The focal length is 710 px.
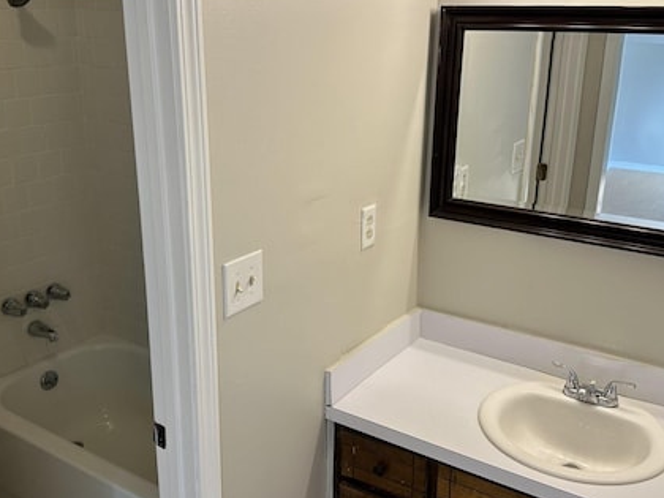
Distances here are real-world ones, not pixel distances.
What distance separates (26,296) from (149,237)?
1.73m

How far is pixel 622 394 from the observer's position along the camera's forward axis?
189 centimetres

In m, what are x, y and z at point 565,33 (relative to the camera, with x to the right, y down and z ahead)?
(0.58, -0.54, 1.76)

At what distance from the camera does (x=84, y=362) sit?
10.1 feet

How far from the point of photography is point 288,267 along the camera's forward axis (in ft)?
5.22

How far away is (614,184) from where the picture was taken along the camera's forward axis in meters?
1.78

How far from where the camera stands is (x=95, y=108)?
2.83 m

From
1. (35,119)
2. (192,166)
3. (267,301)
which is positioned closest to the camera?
(192,166)

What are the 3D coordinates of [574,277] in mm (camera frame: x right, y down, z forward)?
(654, 76, 1913)

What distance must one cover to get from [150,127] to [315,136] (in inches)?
16.8

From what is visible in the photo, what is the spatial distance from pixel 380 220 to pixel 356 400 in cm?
48

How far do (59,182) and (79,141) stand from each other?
185 millimetres

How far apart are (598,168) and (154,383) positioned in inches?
46.9

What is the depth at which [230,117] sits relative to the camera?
1336mm

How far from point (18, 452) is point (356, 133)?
5.49ft

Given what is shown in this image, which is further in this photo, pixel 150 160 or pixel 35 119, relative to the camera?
pixel 35 119

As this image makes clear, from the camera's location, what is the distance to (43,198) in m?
2.80

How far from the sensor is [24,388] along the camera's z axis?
284cm

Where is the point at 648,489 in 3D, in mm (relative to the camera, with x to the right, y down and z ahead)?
(680, 515, 1530)

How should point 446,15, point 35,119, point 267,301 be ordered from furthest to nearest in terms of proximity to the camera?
point 35,119 → point 446,15 → point 267,301

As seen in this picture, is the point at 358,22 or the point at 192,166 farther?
the point at 358,22

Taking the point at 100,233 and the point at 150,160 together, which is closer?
the point at 150,160

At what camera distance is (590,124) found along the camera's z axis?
1781 millimetres
